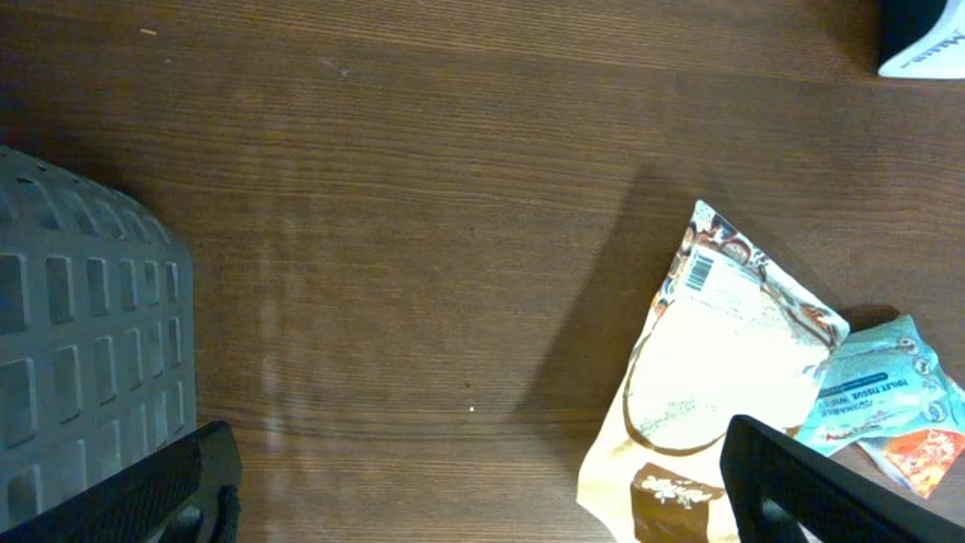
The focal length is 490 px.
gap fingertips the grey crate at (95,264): 0.211 m
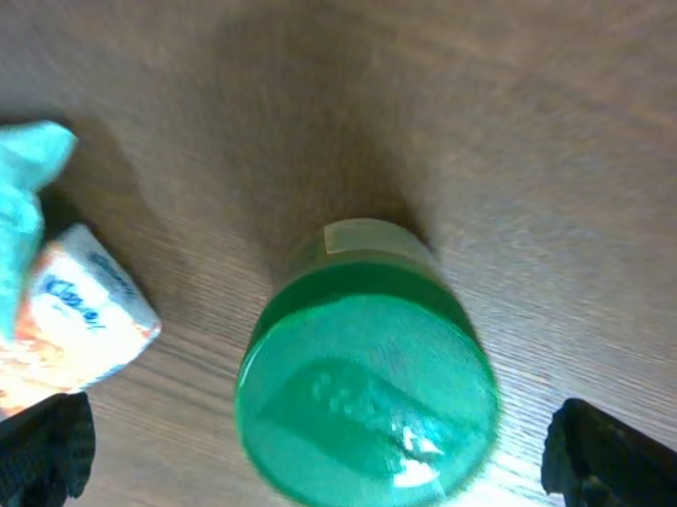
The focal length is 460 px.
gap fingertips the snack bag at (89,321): 0.121 m
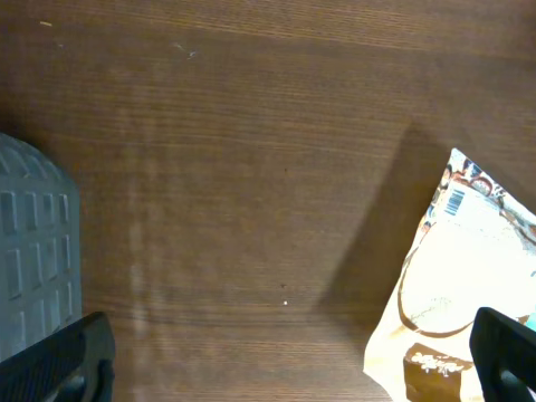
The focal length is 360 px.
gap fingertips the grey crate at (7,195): 0.211 m
